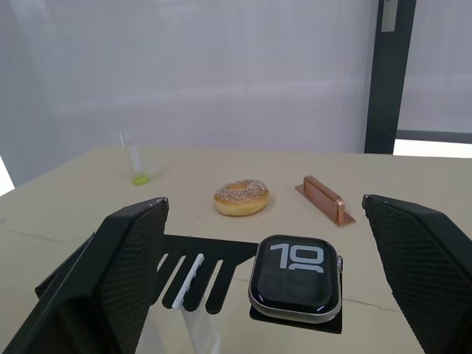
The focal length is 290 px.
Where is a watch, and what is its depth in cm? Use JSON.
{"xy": [295, 277], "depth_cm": 11.6}
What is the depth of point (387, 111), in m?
0.696
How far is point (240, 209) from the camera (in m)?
0.458
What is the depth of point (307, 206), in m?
0.471
